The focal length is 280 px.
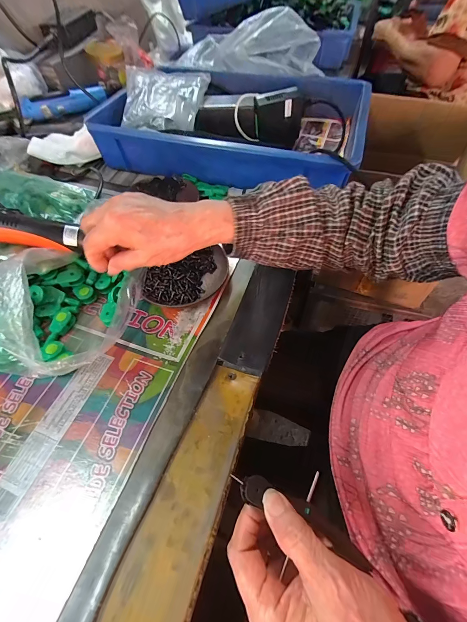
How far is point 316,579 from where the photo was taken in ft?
0.531

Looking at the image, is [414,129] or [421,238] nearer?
[421,238]

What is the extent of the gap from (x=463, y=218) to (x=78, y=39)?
2.706ft

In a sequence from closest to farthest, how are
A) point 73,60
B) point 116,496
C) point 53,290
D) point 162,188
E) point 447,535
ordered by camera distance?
point 447,535 < point 116,496 < point 53,290 < point 162,188 < point 73,60

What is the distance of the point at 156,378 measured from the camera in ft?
0.923

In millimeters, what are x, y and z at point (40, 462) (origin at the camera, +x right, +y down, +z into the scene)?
(-169, 133, 246)

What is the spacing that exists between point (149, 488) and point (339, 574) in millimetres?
146

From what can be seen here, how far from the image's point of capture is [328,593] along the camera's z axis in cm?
15.7

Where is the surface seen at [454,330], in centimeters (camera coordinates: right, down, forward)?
(18.7, 1.7, 23.8)

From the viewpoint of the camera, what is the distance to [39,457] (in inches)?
9.77

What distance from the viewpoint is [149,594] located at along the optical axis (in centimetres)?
19.3

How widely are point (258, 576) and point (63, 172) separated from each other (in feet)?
2.099

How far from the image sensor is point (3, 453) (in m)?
0.250

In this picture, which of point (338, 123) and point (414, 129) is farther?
point (414, 129)

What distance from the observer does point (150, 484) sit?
9.01 inches

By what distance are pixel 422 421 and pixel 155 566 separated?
0.228 metres

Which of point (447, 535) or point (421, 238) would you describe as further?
point (421, 238)

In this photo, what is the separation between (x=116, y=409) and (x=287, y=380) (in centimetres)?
29.2

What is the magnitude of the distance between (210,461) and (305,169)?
37.9 centimetres

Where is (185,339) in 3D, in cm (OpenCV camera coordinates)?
(-5.2, 3.1, 30.6)

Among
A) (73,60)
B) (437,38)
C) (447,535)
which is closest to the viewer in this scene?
(447,535)

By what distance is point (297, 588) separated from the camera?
0.168 m

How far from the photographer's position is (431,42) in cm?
72.7
